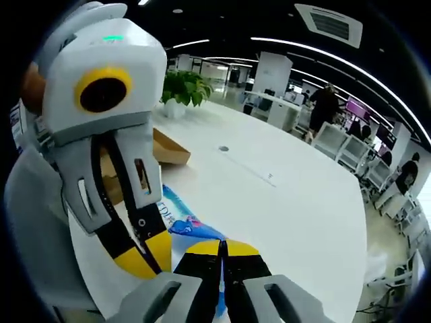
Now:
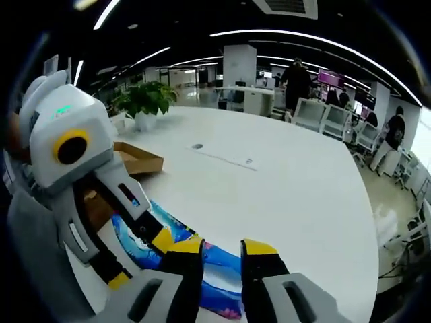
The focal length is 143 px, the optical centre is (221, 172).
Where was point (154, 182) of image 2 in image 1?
[176, 174]
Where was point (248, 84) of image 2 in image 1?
[277, 94]
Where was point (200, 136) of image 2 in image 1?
[227, 139]
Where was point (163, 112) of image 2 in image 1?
[195, 105]
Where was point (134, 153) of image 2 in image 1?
[160, 140]
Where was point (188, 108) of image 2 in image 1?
[220, 107]
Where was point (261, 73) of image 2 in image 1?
[291, 87]
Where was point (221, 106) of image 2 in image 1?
[246, 110]
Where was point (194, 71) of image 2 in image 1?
[227, 69]
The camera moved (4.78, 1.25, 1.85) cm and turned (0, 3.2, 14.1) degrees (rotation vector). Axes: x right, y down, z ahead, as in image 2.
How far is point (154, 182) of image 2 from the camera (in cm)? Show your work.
In image 1: (176, 174)
Lens distortion: too large to triangulate
Depth ≈ 38.2 cm
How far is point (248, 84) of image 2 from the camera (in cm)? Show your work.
In image 1: (277, 94)
Lens distortion: too large to triangulate
Depth ≈ 463.9 cm
